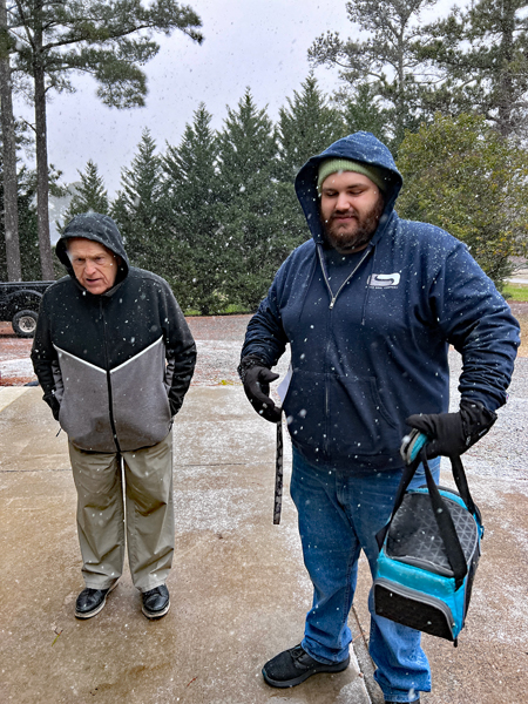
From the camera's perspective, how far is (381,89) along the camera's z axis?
19406 mm

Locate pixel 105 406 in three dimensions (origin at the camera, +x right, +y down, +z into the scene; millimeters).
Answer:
(-646, 222, 2070)

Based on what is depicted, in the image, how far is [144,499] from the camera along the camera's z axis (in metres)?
2.20

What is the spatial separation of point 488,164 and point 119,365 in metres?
12.1

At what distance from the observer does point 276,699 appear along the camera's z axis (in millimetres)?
1747

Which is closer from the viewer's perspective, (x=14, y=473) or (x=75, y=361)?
(x=75, y=361)

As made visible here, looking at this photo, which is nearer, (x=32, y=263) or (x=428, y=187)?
(x=428, y=187)

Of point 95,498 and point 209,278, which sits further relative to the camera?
point 209,278

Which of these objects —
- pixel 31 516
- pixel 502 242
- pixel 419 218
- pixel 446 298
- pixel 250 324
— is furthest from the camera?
pixel 419 218

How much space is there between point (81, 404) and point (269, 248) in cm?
1566

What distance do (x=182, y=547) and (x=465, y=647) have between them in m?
1.38

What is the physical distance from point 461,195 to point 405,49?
9623mm

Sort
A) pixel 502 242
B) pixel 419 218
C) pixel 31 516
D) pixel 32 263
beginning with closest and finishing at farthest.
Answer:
pixel 31 516 < pixel 502 242 < pixel 419 218 < pixel 32 263

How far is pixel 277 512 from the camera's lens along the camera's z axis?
1906 mm

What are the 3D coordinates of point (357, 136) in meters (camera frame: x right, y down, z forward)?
(0.32, -0.74, 1.74)

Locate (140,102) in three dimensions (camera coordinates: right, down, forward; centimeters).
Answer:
(-363, -732, 1495)

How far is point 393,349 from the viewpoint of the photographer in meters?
1.56

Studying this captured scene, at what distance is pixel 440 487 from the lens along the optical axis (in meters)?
1.48

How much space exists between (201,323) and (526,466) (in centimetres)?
1157

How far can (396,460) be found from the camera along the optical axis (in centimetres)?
161

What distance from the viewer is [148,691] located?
5.81 ft

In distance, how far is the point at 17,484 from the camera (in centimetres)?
329

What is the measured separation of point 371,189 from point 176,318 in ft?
3.22
